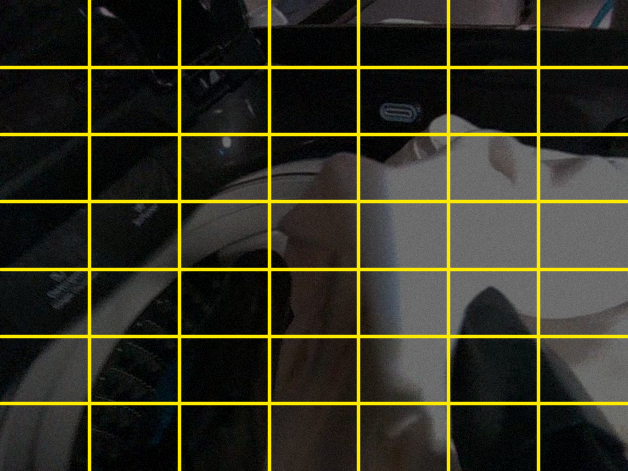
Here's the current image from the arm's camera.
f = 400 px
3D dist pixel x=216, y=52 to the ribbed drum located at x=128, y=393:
39 centimeters
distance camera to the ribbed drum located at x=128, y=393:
47 centimeters
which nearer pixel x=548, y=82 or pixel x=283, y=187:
pixel x=548, y=82
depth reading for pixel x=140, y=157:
35 centimeters
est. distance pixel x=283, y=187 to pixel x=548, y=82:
29 centimeters
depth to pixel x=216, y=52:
35 centimeters
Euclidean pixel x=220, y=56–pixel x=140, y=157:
12 centimeters
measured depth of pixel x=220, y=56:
36 centimeters
